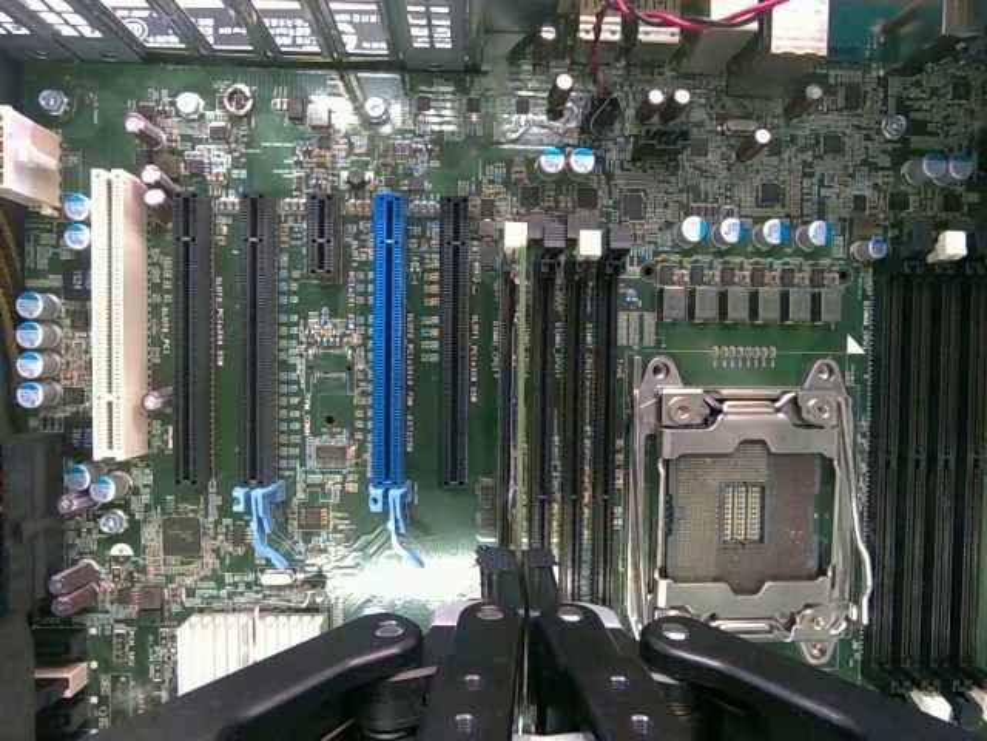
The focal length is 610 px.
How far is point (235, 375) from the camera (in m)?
0.19
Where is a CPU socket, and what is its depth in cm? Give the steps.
Pixel: (748, 493)
Opposite edges: (625, 508), (859, 512)
Size in the image = sqrt((859 - 625)^2 + (512 - 508)^2) = 234 px
Actual size: about 7.8 cm
Depth = focal length * actual size / size in the image = 610 * 7.8 / 234 = 20.3 cm
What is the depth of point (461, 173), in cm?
19.5
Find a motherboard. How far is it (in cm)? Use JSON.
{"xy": [324, 417], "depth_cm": 19.5}
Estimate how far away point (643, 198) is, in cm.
19.8
